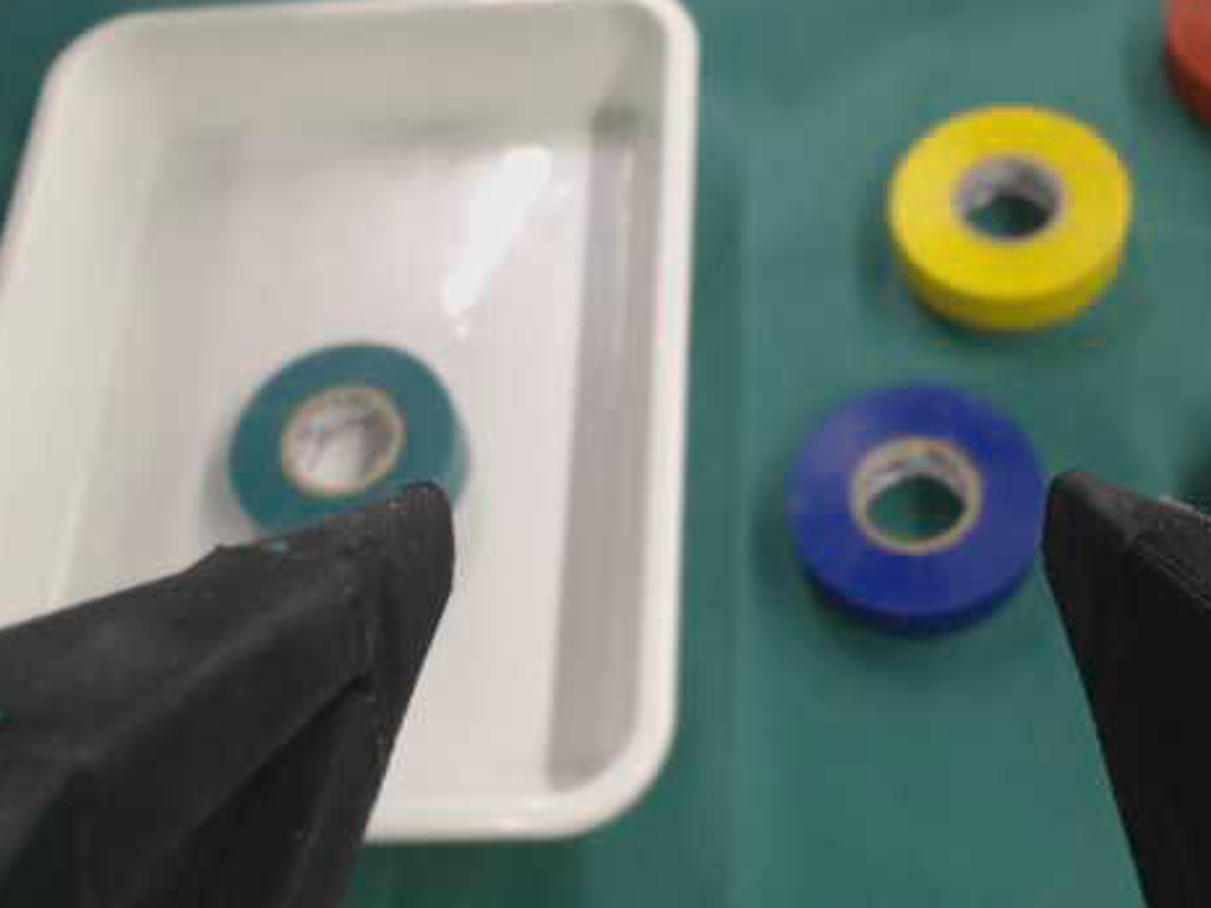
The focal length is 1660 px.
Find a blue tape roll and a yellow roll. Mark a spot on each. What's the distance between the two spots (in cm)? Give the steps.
Blue tape roll: pixel (940, 583), depth: about 46.7 cm
Yellow roll: pixel (1034, 275), depth: about 51.1 cm
Offset in the image plane: about 9.8 cm
Depth offset = 51.1 - 46.7 = 4.4 cm
Straight-line distance = sqrt(offset in the image plane^2 + depth offset^2) = sqrt(9.8^2 + 4.4^2) = 10.7 cm
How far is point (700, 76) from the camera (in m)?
0.588
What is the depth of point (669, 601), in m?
0.449
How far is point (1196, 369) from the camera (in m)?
0.510
